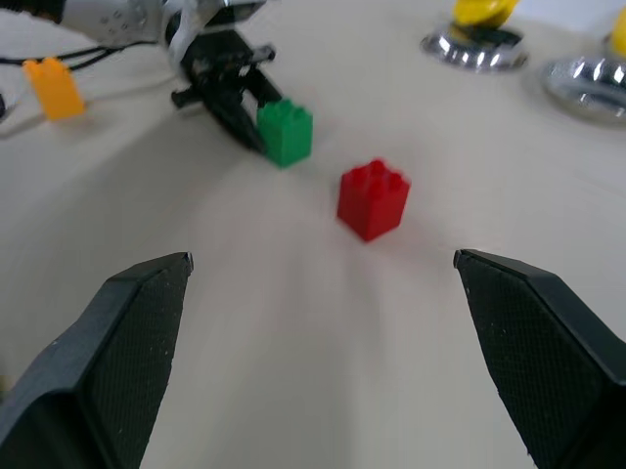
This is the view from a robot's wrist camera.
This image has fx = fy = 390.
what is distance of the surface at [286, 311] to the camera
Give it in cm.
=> Roughly 21.3 cm.
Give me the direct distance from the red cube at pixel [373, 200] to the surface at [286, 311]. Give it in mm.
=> It's about 82 mm.
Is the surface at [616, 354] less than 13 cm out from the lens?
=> Yes.
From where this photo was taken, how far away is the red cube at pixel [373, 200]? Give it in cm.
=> 23.1 cm or so.
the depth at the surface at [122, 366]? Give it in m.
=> I'd say 0.063 m.
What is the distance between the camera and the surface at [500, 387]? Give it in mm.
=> 80 mm, roughly.
